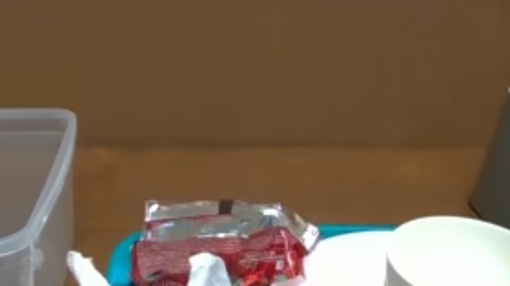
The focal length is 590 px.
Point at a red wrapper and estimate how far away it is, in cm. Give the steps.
Location: (255, 234)
Edge pixels: (134, 247), (313, 243)
Apparent size = sqrt((313 - 134)**2 + (247 - 243)**2) = 179 px
True size ~ 11.3 cm
Distance = focal length * true size / apparent size = 590 * 11.3 / 179 = 37.2 cm
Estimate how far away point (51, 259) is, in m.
0.331
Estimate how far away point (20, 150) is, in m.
0.425
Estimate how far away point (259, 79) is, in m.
0.592
